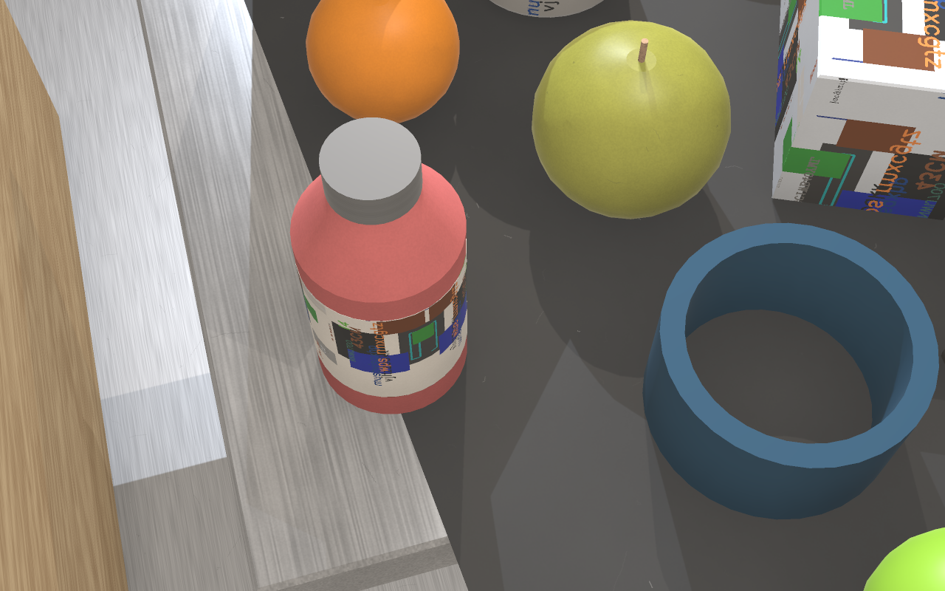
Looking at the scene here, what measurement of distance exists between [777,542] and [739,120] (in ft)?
0.605

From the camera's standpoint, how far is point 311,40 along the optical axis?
1.582ft

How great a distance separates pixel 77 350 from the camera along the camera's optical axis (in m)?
1.217

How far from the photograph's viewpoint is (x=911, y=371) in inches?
15.86

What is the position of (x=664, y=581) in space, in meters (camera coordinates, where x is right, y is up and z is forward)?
(0.065, -0.098, 0.416)

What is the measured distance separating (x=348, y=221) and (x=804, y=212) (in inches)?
8.40

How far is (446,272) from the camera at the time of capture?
0.380 metres

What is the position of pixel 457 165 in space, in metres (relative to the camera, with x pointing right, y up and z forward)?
(-0.006, 0.054, 0.503)

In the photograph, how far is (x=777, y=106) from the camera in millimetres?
513

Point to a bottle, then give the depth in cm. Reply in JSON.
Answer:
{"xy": [382, 269], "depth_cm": 37.0}

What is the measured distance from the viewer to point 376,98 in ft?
1.566

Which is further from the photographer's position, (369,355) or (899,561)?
(369,355)

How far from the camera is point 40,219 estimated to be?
1.194 meters

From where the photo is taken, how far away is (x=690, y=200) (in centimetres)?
49.4

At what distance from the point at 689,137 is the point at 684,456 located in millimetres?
114

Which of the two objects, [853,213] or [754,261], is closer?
[754,261]

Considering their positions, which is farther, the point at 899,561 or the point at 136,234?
the point at 136,234

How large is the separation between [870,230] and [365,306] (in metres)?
0.223
